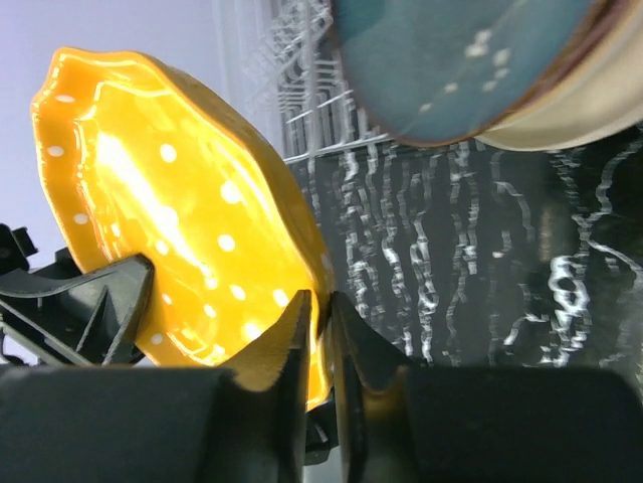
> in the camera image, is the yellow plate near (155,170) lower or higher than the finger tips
Higher
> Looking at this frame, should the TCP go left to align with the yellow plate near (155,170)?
Yes
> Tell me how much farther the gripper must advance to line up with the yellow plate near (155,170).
2.6 inches
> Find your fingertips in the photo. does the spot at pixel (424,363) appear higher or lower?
Lower
